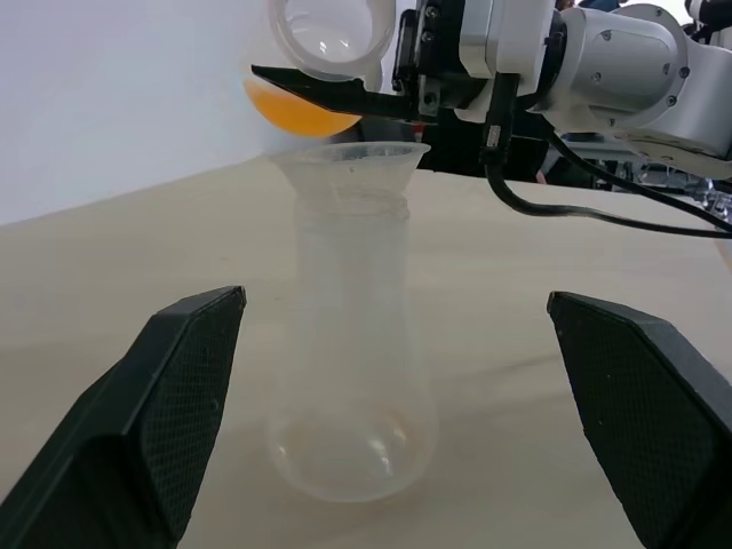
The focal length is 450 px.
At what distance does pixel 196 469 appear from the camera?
7.3 centimetres

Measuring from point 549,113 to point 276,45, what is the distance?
0.137m

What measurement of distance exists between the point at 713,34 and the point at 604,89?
0.083 m

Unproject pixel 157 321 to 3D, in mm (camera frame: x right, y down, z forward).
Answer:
(-34, 7, 73)

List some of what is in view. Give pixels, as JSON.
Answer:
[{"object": "funnel", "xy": [349, 170]}]

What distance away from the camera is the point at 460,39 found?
177 mm

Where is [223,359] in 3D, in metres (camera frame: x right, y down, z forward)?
(-0.028, 0.016, 0.088)

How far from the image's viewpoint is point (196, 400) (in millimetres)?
73

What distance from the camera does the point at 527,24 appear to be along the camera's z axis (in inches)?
6.36

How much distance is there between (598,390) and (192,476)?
0.236 feet

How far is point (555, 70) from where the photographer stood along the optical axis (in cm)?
20.3

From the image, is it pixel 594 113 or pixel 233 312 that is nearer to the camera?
pixel 233 312

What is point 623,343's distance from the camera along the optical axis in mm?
74

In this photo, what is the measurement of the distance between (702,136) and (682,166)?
0.034m

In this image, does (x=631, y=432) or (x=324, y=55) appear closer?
(x=631, y=432)

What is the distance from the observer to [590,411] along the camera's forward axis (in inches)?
3.32

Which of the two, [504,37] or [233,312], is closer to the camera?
[233,312]

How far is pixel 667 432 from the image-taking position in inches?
2.52
